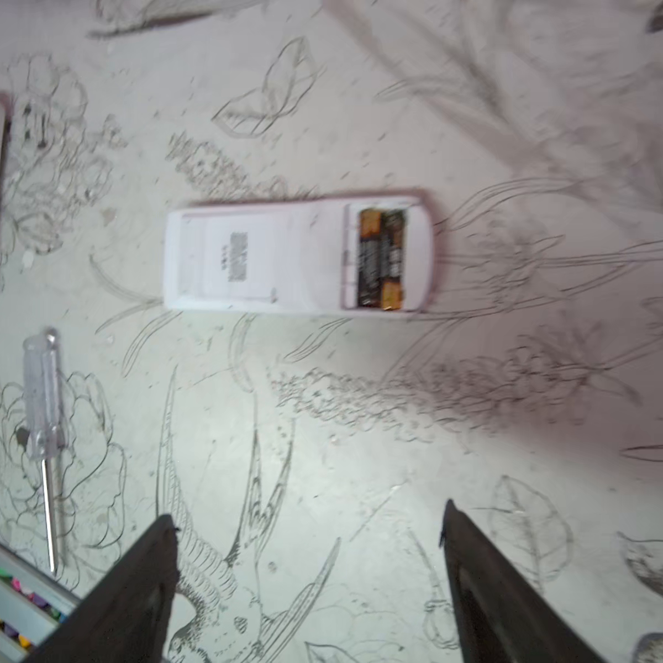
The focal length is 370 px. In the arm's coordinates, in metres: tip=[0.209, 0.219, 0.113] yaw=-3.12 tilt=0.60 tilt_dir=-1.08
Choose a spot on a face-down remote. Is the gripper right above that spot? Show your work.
Face-down remote: pixel (241, 258)
Going straight down, the gripper lands at: (364, 437)
Gap right in the image ≈ -0.061 m
Gap up in the image ≈ 0.087 m
Image right, in the arm's axes = (cos(yaw), sin(yaw)) = (cos(-3.12), sin(-3.12)) = (-1.000, -0.022)
Image up, in the arm's axes = (-sin(yaw), cos(yaw)) = (0.022, -1.000)
Move = gap right * image right + gap up * image up = -0.061 * (-1.000, -0.022) + 0.087 * (0.022, -1.000) = (0.063, -0.086) m
New position = tip + move = (0.209, 0.219) + (0.063, -0.086) = (0.272, 0.133) m
Length of the move = sqrt(0.063^2 + (-0.086)^2) = 0.107 m
Lined up (within 0.02 m)? 0.107 >= 0.02, so no
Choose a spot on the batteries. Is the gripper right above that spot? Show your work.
Batteries: pixel (379, 258)
Going straight down, the gripper lands at: (364, 437)
Gap right in the image ≈ 0.011 m
Gap up in the image ≈ 0.084 m
Image right, in the arm's axes = (cos(yaw), sin(yaw)) = (cos(-3.12), sin(-3.12)) = (-1.000, -0.022)
Image up, in the arm's axes = (-sin(yaw), cos(yaw)) = (0.022, -1.000)
Move = gap right * image right + gap up * image up = 0.011 * (-1.000, -0.022) + 0.084 * (0.022, -1.000) = (-0.009, -0.084) m
New position = tip + move = (0.209, 0.219) + (-0.009, -0.084) = (0.200, 0.135) m
Length of the move = sqrt((-0.009)^2 + (-0.084)^2) = 0.084 m
Lined up (within 0.02 m)? 0.084 >= 0.02, so no
